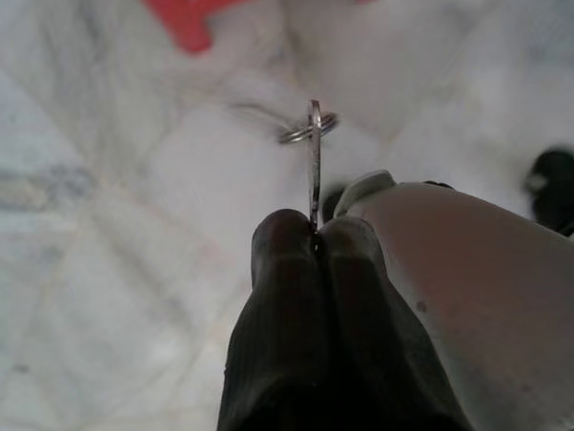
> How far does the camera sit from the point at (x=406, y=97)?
About 54.5 centimetres from the camera.
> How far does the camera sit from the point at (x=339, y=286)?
About 6.7 centimetres from the camera.
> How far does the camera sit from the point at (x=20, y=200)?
About 63.9 centimetres from the camera.
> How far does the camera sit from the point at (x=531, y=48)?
About 52.4 centimetres from the camera.
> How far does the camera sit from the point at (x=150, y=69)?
About 57.8 centimetres from the camera.
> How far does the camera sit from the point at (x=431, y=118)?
About 54.8 centimetres from the camera.
